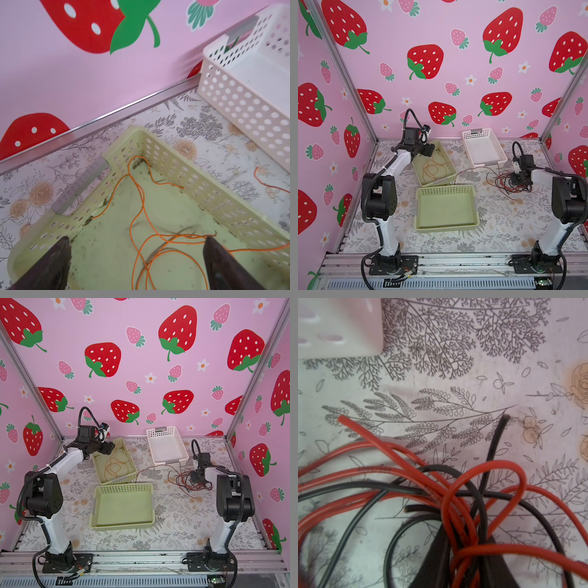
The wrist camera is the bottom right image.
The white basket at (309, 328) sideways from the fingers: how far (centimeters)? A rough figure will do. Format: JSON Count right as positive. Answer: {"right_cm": -6}
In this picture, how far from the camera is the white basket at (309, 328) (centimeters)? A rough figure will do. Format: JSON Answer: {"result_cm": 6}
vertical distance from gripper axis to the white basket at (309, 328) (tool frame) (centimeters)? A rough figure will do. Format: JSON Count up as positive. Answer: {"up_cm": 10}
